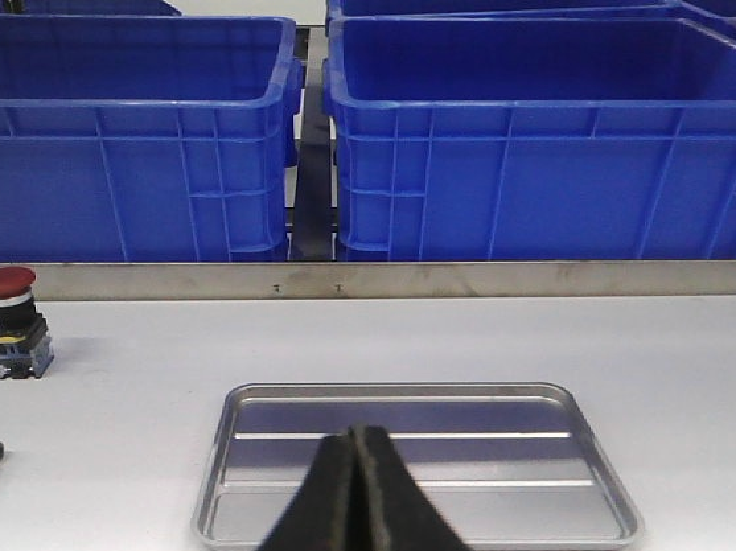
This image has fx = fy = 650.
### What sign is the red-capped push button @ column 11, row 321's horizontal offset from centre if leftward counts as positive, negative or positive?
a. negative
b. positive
b.

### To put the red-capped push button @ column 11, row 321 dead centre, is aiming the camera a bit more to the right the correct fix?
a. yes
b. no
b.

